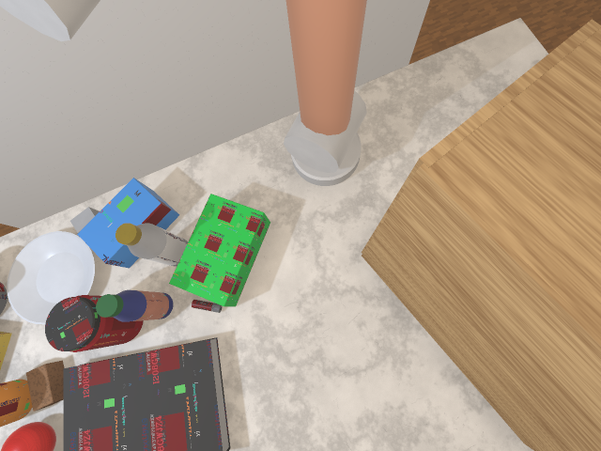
Q1. Assess if the box @ (46,384) is at a larger distance from the camera than the jar @ (85,326). (yes/no)
A1. yes

Q2. Report the depth value at the plate @ (49,274). Report lengths in centimetres. Round it.
A2. 59

Q3. Which is further off, the spot at pixel (223,282) or the spot at pixel (592,87)?
A3. spot at pixel (223,282)

